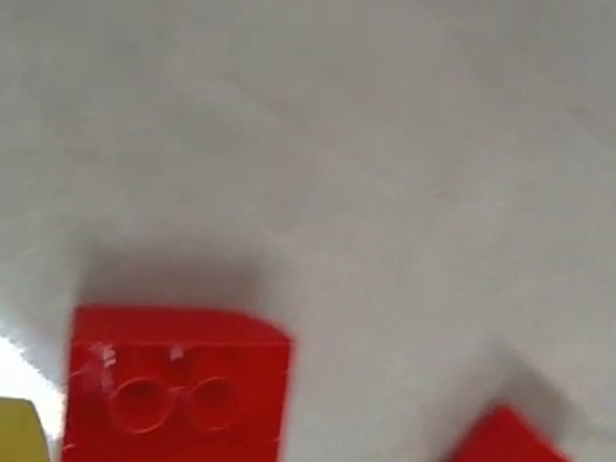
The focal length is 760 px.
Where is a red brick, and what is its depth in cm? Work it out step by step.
Location: (174, 393)
Opposite edges: (68, 392), (286, 398)
Span in the image = sqrt((286 - 68)**2 + (398 - 392)**2) = 218 px
True span ~ 4.7 cm
Depth = focal length * true span / span in the image = 760 * 4.7 / 218 = 16.4 cm
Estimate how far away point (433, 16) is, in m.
0.192
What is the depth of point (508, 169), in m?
0.206
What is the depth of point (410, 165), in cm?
19.6
